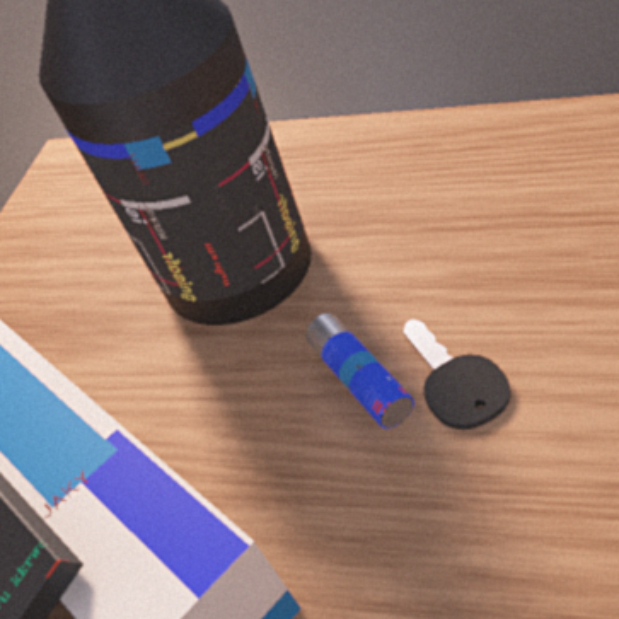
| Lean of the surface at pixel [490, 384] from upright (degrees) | 90° |
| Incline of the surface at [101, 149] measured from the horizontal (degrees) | 90° |
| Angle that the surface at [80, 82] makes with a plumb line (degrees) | 34° |
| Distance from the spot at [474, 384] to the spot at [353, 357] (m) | 0.04 metres |
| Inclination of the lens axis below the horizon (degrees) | 45° |
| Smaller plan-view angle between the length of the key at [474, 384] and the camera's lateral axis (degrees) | 65° |
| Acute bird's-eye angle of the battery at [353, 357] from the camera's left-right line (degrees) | 59° |
